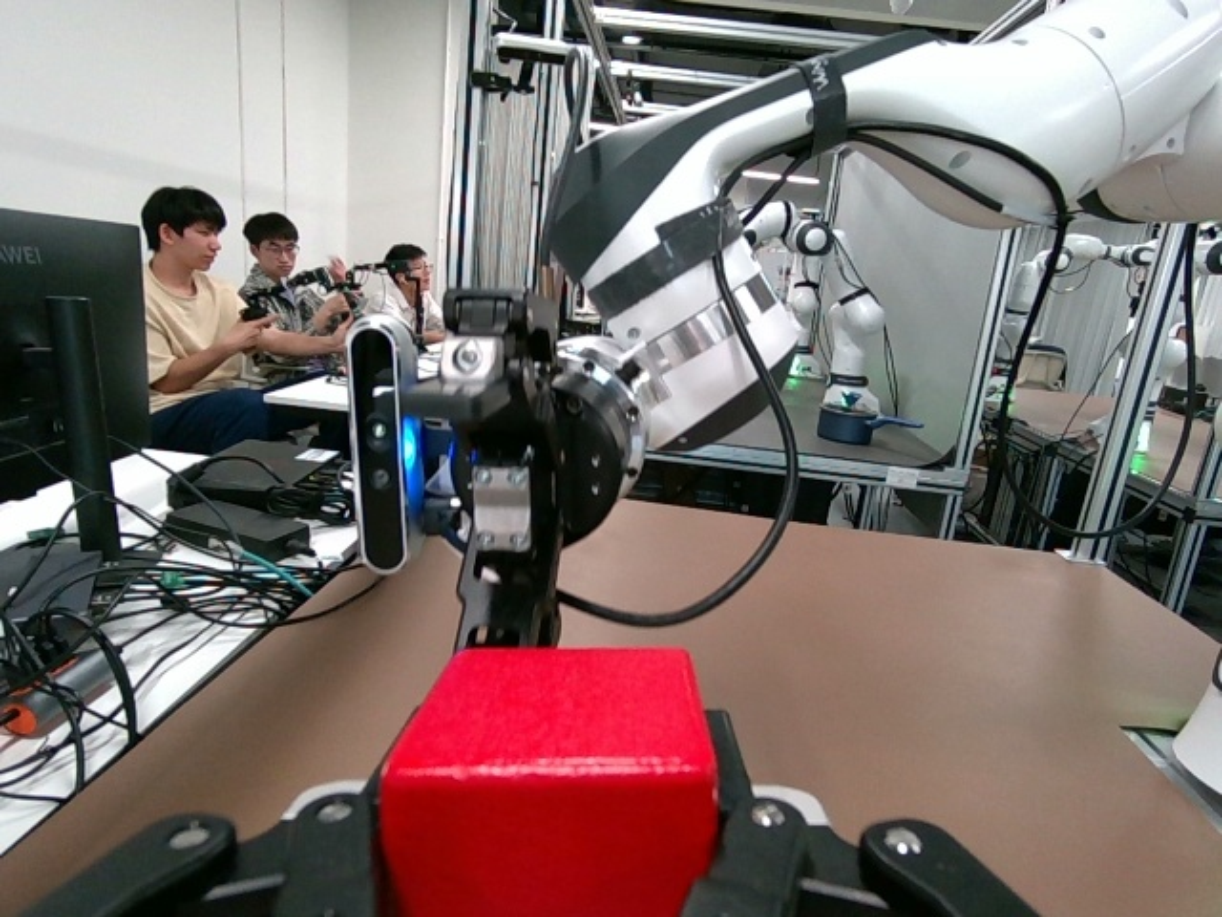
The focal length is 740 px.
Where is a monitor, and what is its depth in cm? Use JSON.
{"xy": [52, 256], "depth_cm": 88.4}
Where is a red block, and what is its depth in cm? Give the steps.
Location: (548, 782)
Edge pixels: (382, 783), (715, 783)
Span in the image = 715 − 382 = 333 px
True span ≈ 4.9 cm
Depth = focal length × true span / span in the image = 740 × 4.9 / 333 = 10.9 cm
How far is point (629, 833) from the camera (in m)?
0.108
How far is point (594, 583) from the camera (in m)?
1.051
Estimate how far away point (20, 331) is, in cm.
84.4
